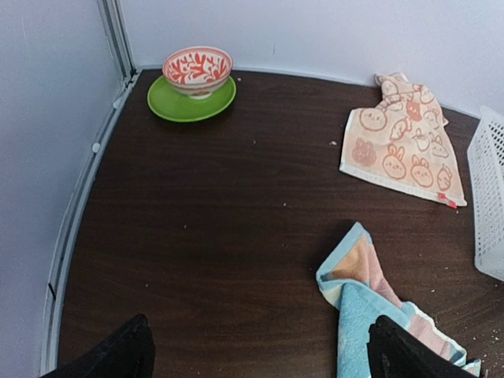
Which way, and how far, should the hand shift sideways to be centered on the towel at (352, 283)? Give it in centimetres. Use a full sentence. To line the gripper up with the towel at (352, 283), it needs to move 10.0 centimetres right.
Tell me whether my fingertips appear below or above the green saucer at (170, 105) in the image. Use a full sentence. In the image, the fingertips are below the green saucer at (170, 105).
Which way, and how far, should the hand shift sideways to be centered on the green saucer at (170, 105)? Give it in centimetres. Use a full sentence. To line the gripper up with the green saucer at (170, 105), it needs to move 14.9 centimetres left.
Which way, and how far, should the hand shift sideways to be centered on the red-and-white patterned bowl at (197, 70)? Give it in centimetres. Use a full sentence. To line the gripper up with the red-and-white patterned bowl at (197, 70), it needs to move 11.5 centimetres left.
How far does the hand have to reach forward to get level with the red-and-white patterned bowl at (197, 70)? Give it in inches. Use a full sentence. The axial distance from the jaws to the red-and-white patterned bowl at (197, 70) is 16.4 inches.
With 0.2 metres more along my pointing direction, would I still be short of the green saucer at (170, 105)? Yes.
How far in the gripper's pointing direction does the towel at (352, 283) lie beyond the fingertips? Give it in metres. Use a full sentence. For the fingertips to be even with the towel at (352, 283), the arm must advance 0.143 metres.
